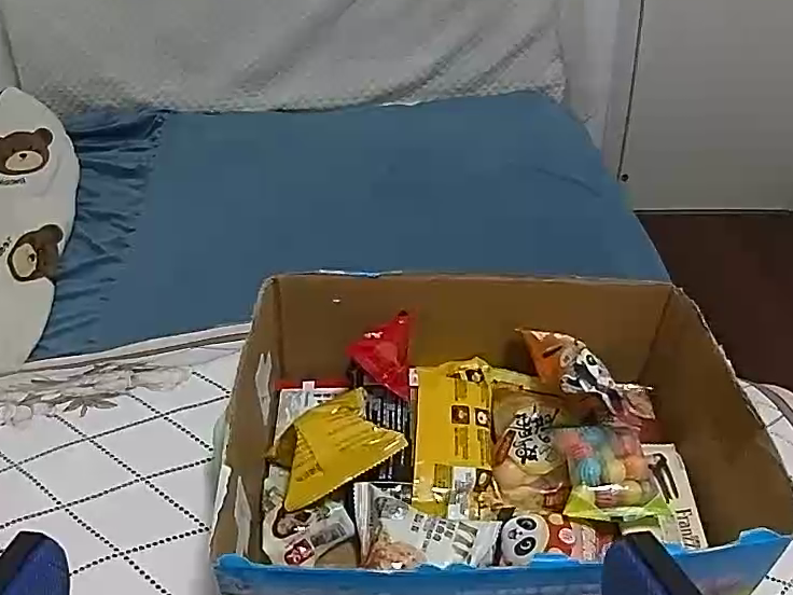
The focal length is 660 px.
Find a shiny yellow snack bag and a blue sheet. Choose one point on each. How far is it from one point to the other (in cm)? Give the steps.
Shiny yellow snack bag: at (330, 442), depth ≈ 41.3 cm
Blue sheet: at (193, 208), depth ≈ 138.6 cm
Offset across the image ≈ 46.7 cm
Depth offset = 138.6 - 41.3 = 97.3 cm
Total distance = sqrt(offset across the image^2 + depth offset^2) = sqrt(46.7^2 + 97.3^2) = 107.9 cm
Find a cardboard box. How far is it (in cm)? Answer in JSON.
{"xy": [648, 330], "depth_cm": 50.9}
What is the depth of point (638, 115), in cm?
186.0
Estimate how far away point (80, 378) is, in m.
0.586
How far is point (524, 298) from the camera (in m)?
0.496
